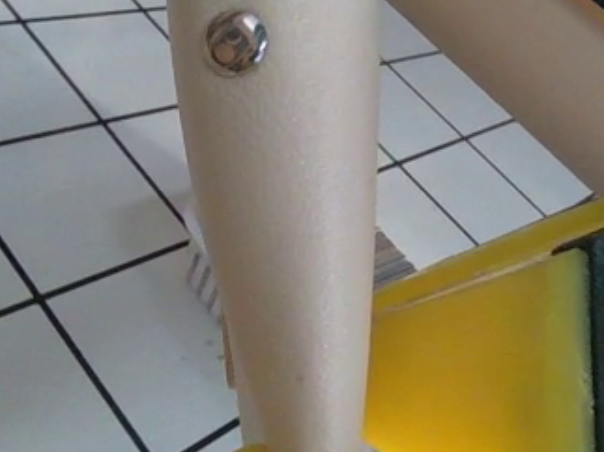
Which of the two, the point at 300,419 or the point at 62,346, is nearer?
the point at 300,419

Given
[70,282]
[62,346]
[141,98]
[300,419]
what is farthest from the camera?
[141,98]

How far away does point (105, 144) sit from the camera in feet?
1.43

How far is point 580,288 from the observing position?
8.3cm

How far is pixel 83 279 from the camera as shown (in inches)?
14.39

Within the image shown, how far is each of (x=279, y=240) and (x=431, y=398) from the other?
0.04 metres

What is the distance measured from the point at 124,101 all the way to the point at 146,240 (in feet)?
0.38

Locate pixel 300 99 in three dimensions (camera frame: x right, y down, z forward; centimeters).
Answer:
(0.0, -1.2, 7.2)

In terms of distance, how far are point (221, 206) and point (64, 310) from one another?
0.30 meters

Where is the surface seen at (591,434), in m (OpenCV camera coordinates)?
(0.032, 0.023, 0.082)

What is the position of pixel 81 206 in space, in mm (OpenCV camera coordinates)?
(-119, -11, 397)

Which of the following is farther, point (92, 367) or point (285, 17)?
point (92, 367)

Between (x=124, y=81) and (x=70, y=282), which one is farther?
(x=124, y=81)

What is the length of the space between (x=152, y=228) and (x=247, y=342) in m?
0.34

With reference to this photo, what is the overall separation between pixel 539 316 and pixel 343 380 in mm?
26

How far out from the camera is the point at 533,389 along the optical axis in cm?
8.4

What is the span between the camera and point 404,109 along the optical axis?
0.62m

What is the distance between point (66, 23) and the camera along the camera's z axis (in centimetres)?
50.1

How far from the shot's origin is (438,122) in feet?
2.07

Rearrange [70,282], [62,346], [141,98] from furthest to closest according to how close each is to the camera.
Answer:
[141,98], [70,282], [62,346]

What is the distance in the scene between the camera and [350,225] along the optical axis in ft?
0.24

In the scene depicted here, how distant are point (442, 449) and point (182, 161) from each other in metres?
0.38

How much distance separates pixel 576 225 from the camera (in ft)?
0.47
